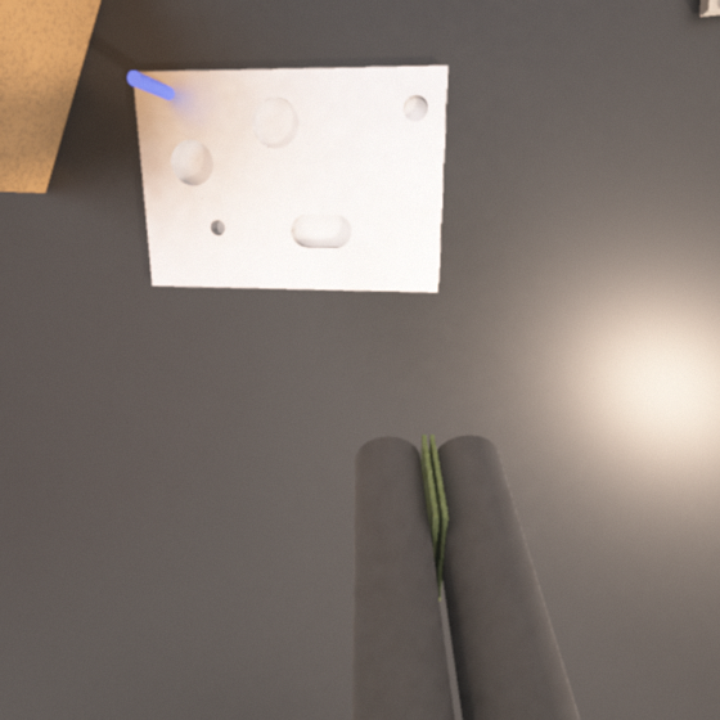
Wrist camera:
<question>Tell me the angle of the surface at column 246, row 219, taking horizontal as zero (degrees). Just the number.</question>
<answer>0</answer>
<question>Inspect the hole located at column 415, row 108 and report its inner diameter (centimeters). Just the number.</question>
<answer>1</answer>
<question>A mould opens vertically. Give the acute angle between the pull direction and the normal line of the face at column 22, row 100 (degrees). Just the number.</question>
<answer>90</answer>
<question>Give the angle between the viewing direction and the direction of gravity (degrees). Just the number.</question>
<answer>17</answer>
